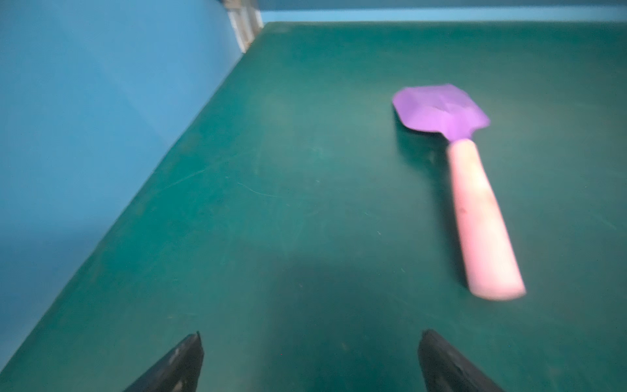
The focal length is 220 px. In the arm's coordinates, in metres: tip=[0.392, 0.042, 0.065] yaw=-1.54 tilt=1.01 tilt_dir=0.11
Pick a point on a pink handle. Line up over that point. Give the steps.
Pink handle: pixel (475, 203)
Where the gripper would land: (317, 349)
Offset right in the picture ~ 0.103 m
Offset up in the picture ~ 0.071 m
Picture right, in the arm's axes = (cos(yaw), sin(yaw)) = (cos(-1.54), sin(-1.54)) = (0.031, -1.000)
Picture up, in the arm's axes = (-sin(yaw), cos(yaw)) = (1.000, 0.031)
Move = offset right * picture right + offset up * picture up = 0.103 * (0.031, -1.000) + 0.071 * (1.000, 0.031) = (0.074, -0.101) m
New position = tip + move = (0.392, 0.042) + (0.074, -0.101) = (0.466, -0.059) m
Distance to move = sqrt(0.074**2 + (-0.101)**2) = 0.125 m
Already lined up (within 0.02 m)? 0.125 >= 0.02, so no
